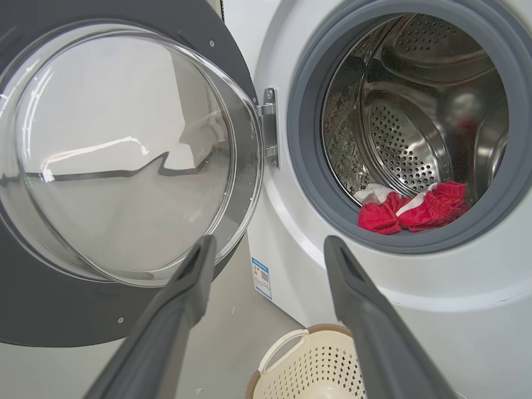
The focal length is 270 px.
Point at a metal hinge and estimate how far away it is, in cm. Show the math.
Pixel: (267, 108)
Opposite edges: (265, 89), (268, 159)
Apparent size = √((268 − 265)² + (159 − 89)²) = 70 px
Physical size ≈ 12.3 cm
Depth = focal length × physical size ÷ apparent size = 270 × 12.3 ÷ 70 = 47.4 cm
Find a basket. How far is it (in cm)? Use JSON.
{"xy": [314, 372], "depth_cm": 48.4}
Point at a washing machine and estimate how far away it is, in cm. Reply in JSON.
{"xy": [479, 108], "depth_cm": 51.1}
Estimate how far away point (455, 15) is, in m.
0.25
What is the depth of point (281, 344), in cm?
42.6
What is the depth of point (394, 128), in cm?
65.7
